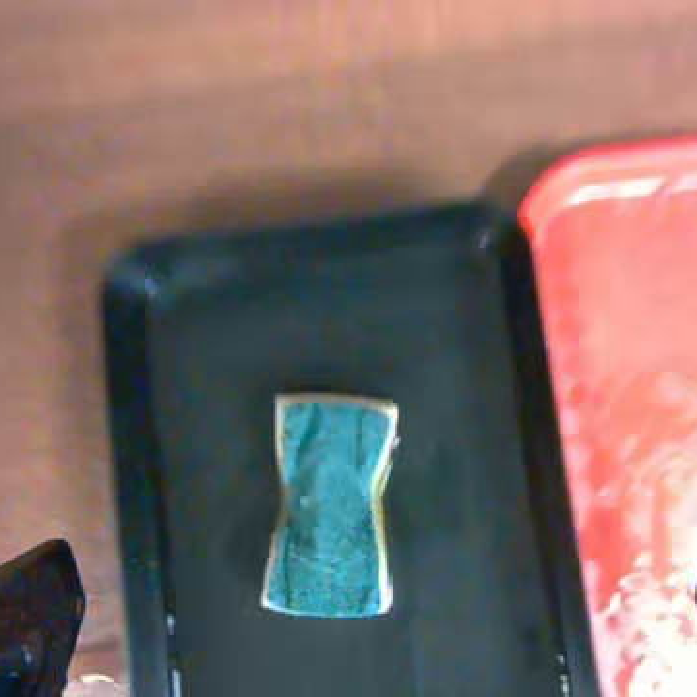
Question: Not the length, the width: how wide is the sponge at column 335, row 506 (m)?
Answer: Roughly 0.046m

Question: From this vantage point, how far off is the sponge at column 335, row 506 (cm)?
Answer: Roughly 27.0cm

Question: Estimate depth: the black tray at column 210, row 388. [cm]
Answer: Roughly 30.1cm

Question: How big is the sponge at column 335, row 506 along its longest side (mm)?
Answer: Roughly 94mm

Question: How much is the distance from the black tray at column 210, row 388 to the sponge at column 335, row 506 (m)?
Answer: Roughly 0.086m

